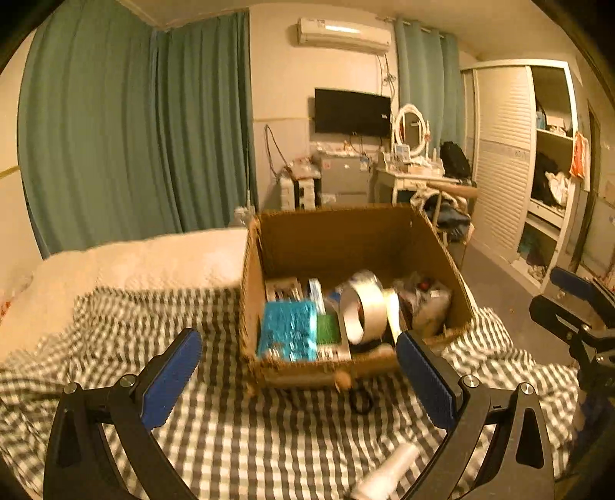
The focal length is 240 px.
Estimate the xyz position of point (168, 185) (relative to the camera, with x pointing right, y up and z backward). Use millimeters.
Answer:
(-1177, 699, -1844)

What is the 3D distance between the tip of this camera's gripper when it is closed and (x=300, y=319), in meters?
0.152

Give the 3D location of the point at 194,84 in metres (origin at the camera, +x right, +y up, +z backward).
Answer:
(-0.916, 1.571, -1.501)

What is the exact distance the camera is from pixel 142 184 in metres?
1.494

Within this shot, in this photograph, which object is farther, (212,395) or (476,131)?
(476,131)

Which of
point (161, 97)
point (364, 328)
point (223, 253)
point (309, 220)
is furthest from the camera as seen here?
point (161, 97)

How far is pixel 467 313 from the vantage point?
22.1 centimetres

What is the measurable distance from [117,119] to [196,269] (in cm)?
152.9

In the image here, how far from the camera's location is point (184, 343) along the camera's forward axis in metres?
0.089

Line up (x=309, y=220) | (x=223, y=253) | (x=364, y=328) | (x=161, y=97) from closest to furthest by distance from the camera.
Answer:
1. (x=364, y=328)
2. (x=309, y=220)
3. (x=223, y=253)
4. (x=161, y=97)

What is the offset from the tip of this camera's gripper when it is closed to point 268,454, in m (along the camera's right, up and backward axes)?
(-0.033, -0.174, -0.064)

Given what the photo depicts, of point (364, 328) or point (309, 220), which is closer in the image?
point (364, 328)

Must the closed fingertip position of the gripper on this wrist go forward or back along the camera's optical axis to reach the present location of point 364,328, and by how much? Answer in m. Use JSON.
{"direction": "forward", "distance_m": 0.115}

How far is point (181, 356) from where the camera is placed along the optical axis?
84 mm

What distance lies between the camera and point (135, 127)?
1.268 metres

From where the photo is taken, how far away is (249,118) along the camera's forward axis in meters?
1.711

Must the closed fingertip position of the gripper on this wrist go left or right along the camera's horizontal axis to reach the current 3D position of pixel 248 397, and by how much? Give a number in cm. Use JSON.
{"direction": "left", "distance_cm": 6.1}

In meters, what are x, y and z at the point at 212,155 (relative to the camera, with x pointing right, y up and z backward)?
(-0.757, 0.944, -1.847)

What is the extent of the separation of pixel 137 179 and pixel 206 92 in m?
0.960

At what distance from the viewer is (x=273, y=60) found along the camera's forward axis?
1.482 metres

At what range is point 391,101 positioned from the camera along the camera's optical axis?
1679 mm

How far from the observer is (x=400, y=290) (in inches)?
12.50

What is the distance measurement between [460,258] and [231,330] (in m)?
2.058

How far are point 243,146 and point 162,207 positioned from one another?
90.5cm

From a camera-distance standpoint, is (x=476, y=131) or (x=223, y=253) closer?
(x=223, y=253)

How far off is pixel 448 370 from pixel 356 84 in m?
2.278

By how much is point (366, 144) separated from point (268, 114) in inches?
35.78
